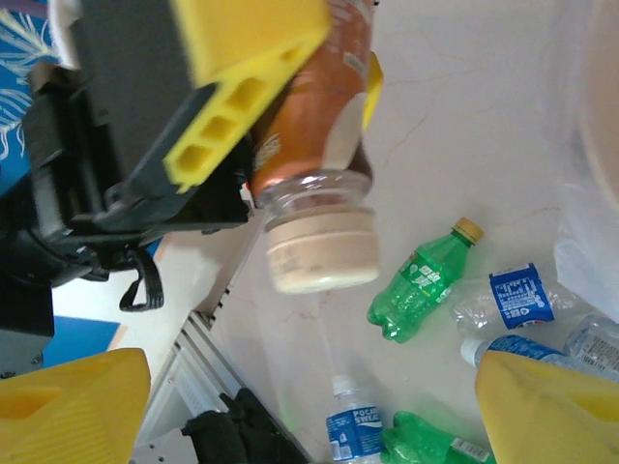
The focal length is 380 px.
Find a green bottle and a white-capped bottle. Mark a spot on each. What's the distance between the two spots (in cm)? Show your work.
Green bottle: at (416, 442), depth ≈ 37.3 cm
White-capped bottle: at (520, 297), depth ≈ 34.6 cm
Offset across the image ≈ 17.2 cm
Depth offset = 37.3 - 34.6 = 2.7 cm
Total distance = √(offset across the image² + depth offset²) = √(17.2² + 2.7²) = 17.4 cm
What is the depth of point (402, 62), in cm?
59.7
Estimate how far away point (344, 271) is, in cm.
9.9
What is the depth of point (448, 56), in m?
0.545
